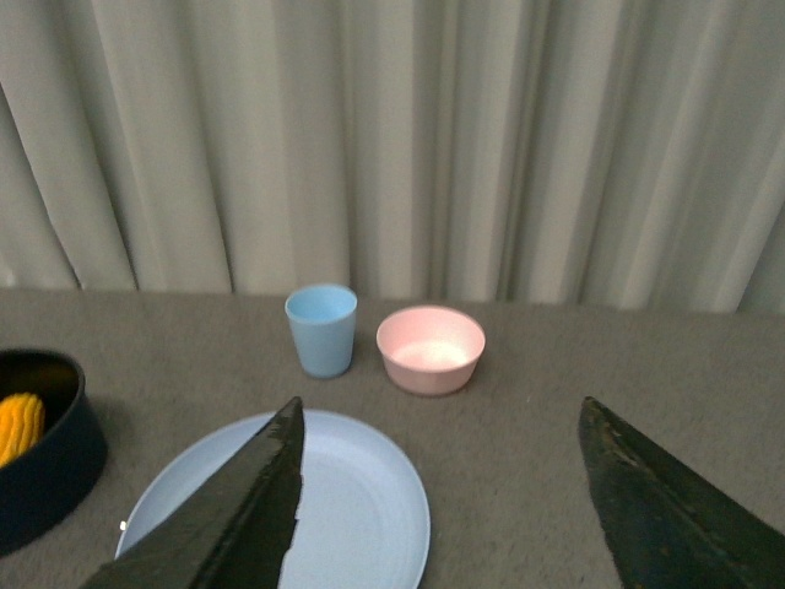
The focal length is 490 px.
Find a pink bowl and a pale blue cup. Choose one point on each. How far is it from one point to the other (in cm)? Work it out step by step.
Pink bowl: at (432, 344), depth ≈ 60.2 cm
Pale blue cup: at (320, 309), depth ≈ 57.2 cm
Gap in the image plane ≈ 13.9 cm
Depth gap = 60.2 - 57.2 = 3.0 cm
Distance = √(gap in the image plane² + depth gap²) = √(13.9² + 3.0²) = 14.2 cm
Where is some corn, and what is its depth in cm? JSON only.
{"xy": [22, 408], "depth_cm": 45.2}
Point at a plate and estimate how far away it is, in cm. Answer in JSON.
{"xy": [363, 520], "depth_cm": 38.6}
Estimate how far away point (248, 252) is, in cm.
68.7
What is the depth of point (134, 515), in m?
0.364
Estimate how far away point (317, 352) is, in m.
0.525
